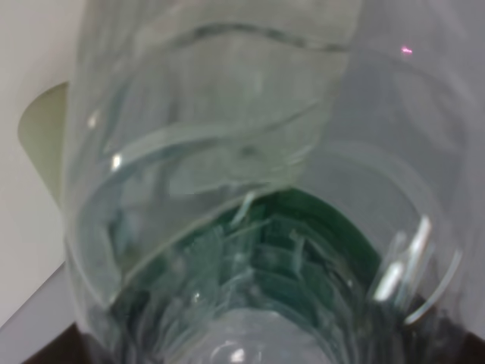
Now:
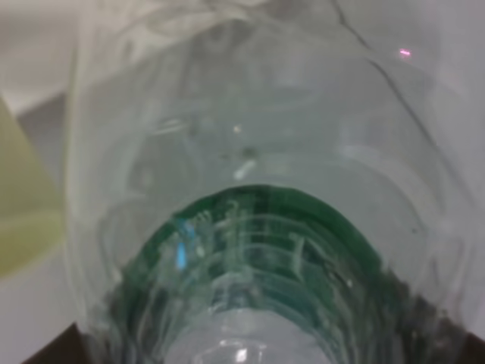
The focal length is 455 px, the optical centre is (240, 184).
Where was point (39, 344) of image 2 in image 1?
on the gripper
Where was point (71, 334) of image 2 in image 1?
on the gripper
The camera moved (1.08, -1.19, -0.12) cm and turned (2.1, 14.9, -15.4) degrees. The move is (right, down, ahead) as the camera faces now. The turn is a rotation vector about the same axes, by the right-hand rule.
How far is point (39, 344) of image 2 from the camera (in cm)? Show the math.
Match in image 1: it moves with the camera, so can't triangulate
Depth by eye ≈ 8.7 cm
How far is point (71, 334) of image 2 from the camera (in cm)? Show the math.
Match in image 1: it moves with the camera, so can't triangulate
Depth by eye ≈ 10.2 cm
